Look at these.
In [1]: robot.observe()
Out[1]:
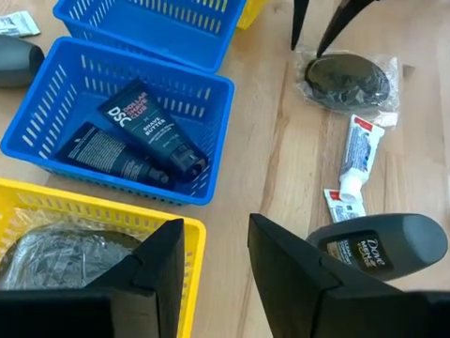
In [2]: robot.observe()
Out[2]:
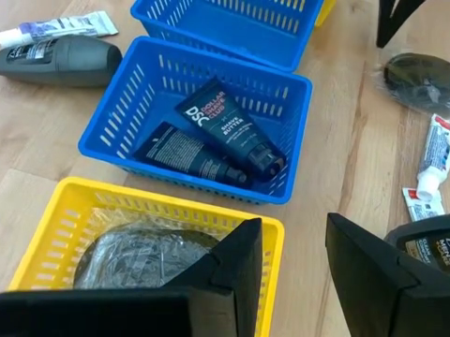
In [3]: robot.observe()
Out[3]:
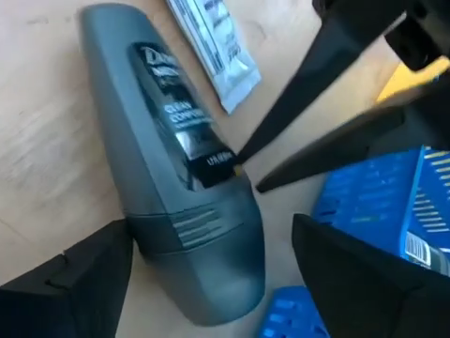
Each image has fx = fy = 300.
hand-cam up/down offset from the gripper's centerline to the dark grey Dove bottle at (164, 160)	up by 28 mm
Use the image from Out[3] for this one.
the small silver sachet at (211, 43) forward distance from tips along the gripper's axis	59 mm
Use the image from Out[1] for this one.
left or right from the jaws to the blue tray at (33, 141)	left
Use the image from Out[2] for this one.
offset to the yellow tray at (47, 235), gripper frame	left by 146 mm; down by 46 mm; forward by 66 mm
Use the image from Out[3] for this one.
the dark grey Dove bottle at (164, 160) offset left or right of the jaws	left by 16 mm
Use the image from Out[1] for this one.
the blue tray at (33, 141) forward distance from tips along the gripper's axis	130 mm
